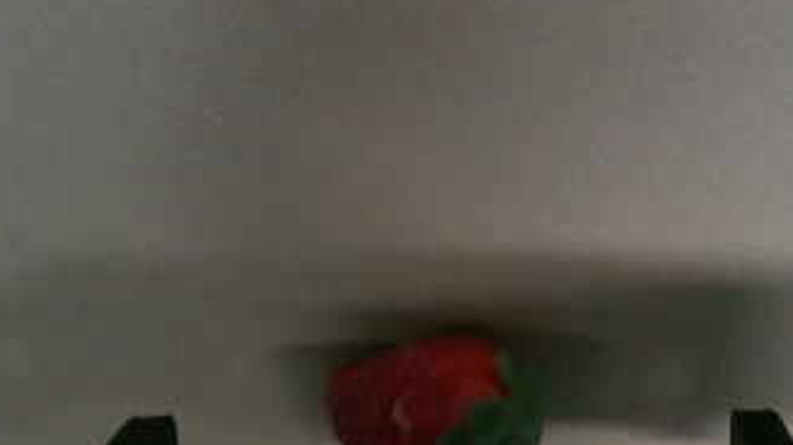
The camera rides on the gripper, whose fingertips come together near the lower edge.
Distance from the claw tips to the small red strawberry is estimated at 1.0 in.
